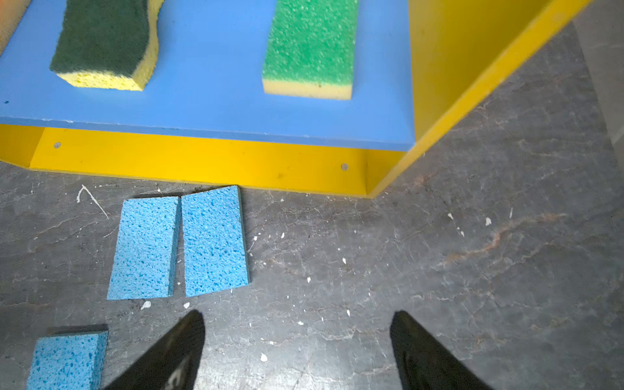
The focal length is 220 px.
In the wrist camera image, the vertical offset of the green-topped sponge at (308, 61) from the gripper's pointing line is 3.8 inches up.
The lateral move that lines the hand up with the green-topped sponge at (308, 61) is 0.4 inches to the right.
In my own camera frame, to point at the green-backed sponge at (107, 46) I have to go up.
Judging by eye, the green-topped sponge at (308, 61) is 6.4 inches from the camera.
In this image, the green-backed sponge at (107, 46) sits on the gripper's left.
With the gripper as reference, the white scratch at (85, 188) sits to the left.
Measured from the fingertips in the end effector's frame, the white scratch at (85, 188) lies 12.1 inches to the left, 1.9 inches down and 9.2 inches forward.
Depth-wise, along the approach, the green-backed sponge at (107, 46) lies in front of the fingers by 5.4 inches.
